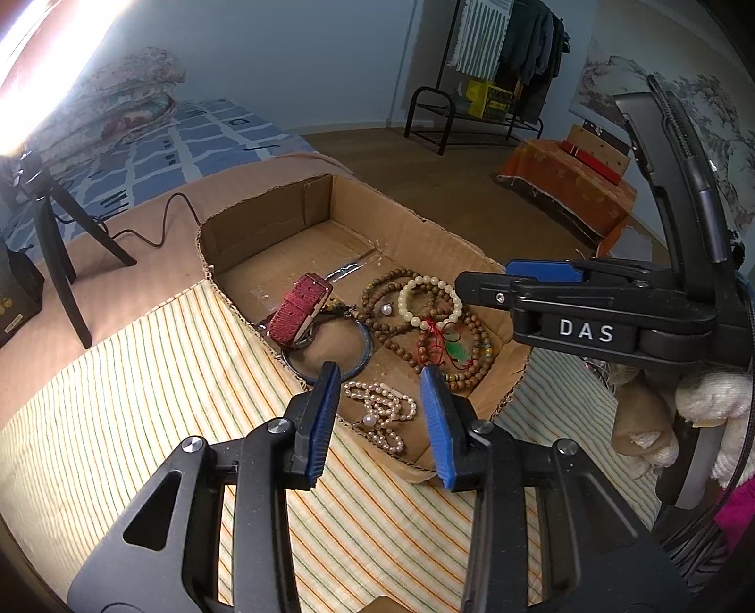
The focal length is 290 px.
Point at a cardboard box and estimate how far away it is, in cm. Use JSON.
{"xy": [264, 212], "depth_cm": 26.5}
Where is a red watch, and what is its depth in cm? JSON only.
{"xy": [299, 315], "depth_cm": 17.9}
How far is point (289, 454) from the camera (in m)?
0.067
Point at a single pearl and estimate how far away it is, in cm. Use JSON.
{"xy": [385, 309], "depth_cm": 24.9}
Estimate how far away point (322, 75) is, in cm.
128.5
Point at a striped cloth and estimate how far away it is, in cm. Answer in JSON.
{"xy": [141, 401], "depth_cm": 16.0}
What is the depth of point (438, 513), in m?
0.152
